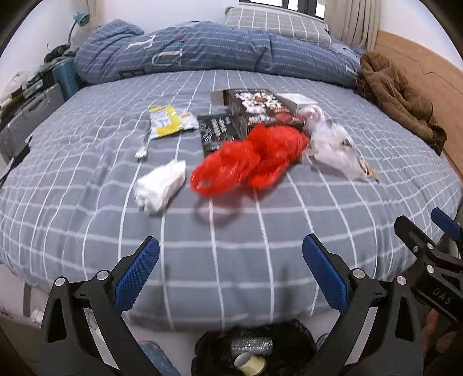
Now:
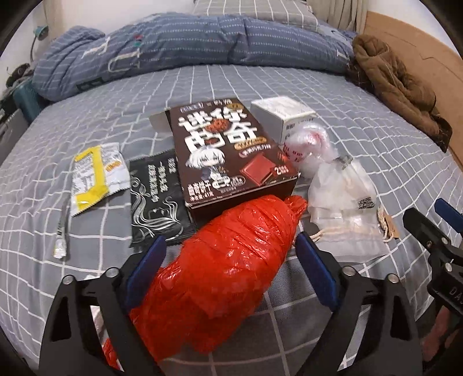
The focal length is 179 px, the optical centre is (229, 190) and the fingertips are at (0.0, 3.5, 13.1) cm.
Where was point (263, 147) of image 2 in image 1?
[285, 110]
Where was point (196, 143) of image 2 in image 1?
[248, 104]
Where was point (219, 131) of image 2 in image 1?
[261, 101]
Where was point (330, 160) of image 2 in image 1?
[323, 121]
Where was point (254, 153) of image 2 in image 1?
[280, 112]
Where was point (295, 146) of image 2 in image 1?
[303, 113]
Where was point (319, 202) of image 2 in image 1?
[316, 138]
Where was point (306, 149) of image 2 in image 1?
[309, 115]
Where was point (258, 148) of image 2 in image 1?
[282, 110]
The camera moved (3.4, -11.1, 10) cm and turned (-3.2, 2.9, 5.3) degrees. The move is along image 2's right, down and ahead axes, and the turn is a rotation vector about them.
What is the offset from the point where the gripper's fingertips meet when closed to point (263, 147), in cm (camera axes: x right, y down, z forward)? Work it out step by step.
Same point in image 1: (285, 110)
Lens distortion: too large to triangulate
Depth by eye ≈ 15.1 cm
Right of the camera ≈ 2.9 cm
Down from the camera ≈ -3.8 cm
Offset = (right, down, depth) − fingertips = (2.9, -3.8, 15.1) − (0.0, 3.5, 13.1) = (2.9, -7.3, 2.0) cm
Between the fingers? no
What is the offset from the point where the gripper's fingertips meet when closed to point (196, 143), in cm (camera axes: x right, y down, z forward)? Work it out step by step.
Same point in image 1: (248, 104)
Lens distortion: too large to triangulate
Depth by eye ≈ 15.3 cm
Right of the camera ≈ -3.0 cm
Down from the camera ≈ -4.2 cm
Offset = (right, down, depth) − fingertips = (-3.0, -4.2, 15.3) − (0.0, 3.5, 13.1) = (-3.0, -7.7, 2.2) cm
Between the fingers? no
